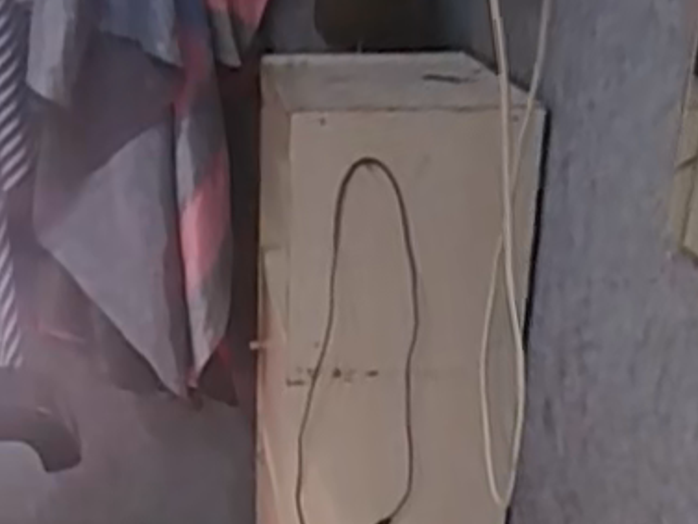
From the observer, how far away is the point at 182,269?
1.626 m

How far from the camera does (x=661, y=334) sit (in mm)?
1058

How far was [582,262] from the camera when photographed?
1316 millimetres

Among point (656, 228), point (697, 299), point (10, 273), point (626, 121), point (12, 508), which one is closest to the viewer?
point (697, 299)

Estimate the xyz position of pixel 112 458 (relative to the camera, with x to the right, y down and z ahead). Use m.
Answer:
(-0.379, 0.314, 1.857)

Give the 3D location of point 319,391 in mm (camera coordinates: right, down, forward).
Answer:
(-38, 164, 1500)

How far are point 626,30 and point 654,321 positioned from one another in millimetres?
336

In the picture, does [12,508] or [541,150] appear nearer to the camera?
[541,150]

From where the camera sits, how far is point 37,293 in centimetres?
163.6

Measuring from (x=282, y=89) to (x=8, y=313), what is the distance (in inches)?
19.96

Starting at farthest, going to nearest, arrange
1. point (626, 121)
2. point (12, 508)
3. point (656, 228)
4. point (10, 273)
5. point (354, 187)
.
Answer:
point (12, 508)
point (10, 273)
point (354, 187)
point (626, 121)
point (656, 228)

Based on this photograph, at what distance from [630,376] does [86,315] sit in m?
0.815

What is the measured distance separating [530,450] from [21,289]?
0.728 meters

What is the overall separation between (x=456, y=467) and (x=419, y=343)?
173 mm

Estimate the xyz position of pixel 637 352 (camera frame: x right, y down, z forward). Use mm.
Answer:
(263, 85, 1127)

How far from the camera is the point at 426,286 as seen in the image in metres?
1.481

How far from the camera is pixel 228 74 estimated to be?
1.683m

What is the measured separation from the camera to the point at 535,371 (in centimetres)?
144.3

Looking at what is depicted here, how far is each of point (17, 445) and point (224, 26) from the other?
0.865 meters

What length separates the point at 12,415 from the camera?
0.861 m

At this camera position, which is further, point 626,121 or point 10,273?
point 10,273

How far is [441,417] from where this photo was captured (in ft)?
4.922
